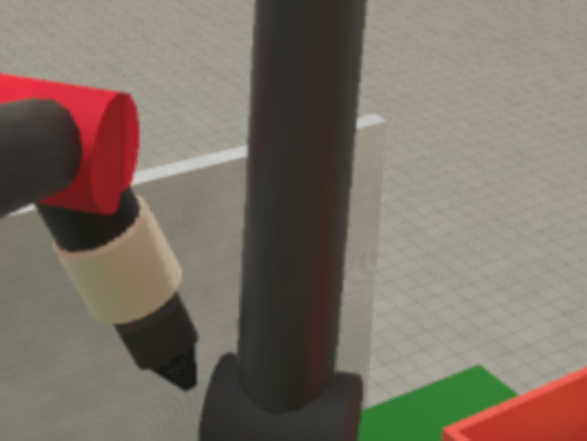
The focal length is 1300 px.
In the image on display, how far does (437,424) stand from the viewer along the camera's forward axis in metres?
1.11

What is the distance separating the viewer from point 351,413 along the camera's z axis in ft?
3.06

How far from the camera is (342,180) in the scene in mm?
861

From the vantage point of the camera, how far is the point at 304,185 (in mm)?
848
